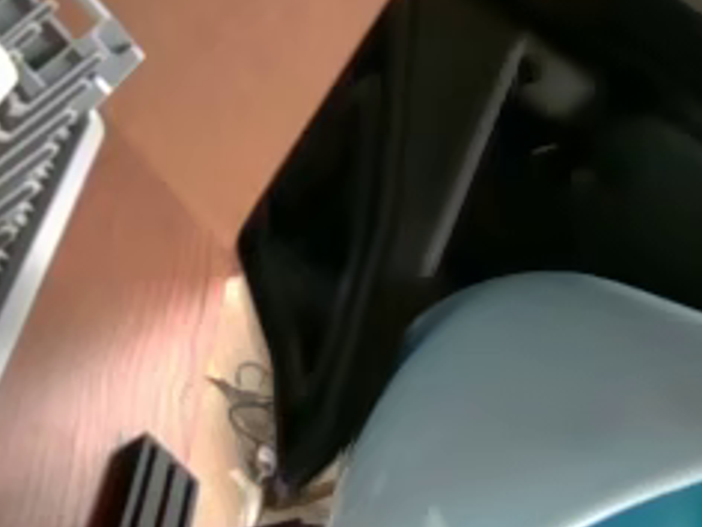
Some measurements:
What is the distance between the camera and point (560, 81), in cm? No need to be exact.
17 centimeters.

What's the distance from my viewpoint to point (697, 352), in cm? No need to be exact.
10 centimeters.

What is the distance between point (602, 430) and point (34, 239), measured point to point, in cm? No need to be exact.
63 centimeters.

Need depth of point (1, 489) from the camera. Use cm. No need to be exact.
56 centimeters.

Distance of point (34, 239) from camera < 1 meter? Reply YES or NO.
YES.

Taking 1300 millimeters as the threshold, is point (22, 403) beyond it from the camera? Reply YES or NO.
NO.

